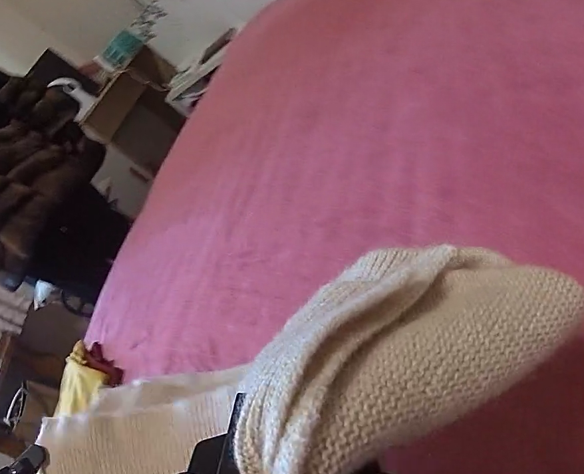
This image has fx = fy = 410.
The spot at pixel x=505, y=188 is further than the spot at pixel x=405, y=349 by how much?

approx. 25.2 cm

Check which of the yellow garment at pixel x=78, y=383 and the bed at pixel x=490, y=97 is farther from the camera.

the yellow garment

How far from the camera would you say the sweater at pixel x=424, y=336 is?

approx. 10.3 cm

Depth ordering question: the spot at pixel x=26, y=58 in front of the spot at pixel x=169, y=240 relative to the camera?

no

